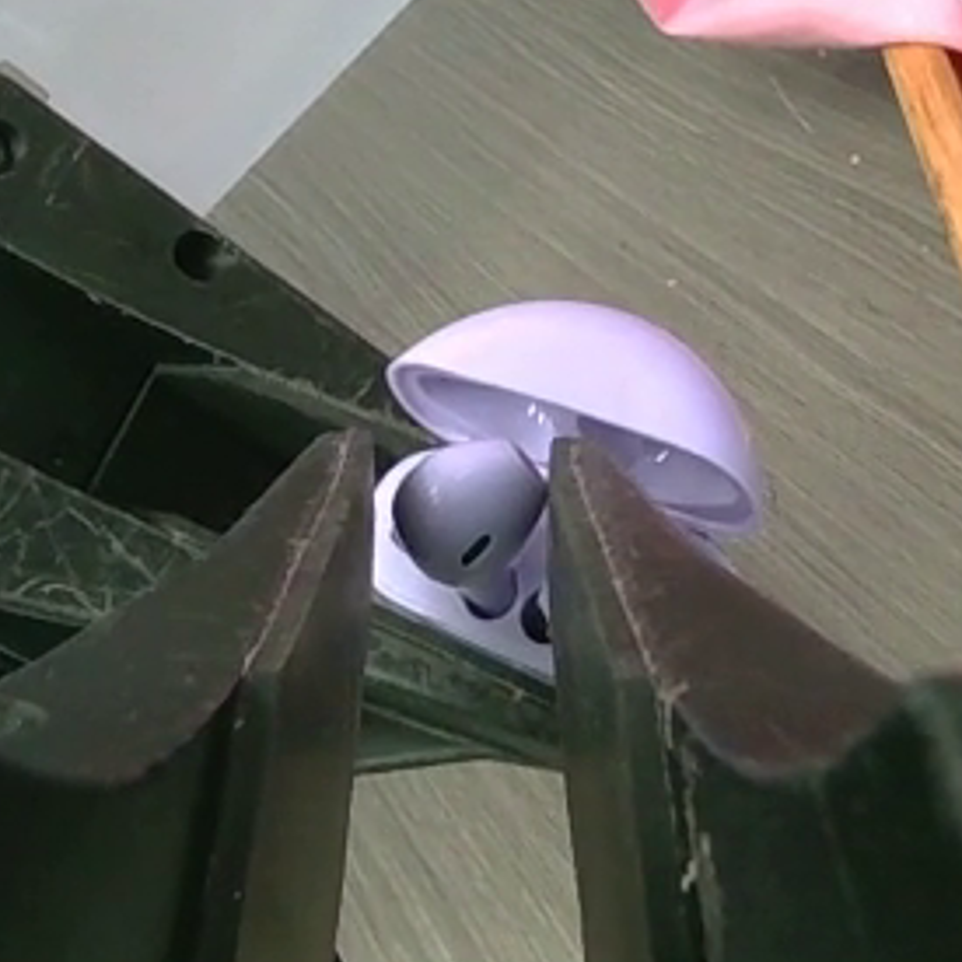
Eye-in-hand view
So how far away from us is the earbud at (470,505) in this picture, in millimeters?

156 mm

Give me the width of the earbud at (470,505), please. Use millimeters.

16 mm

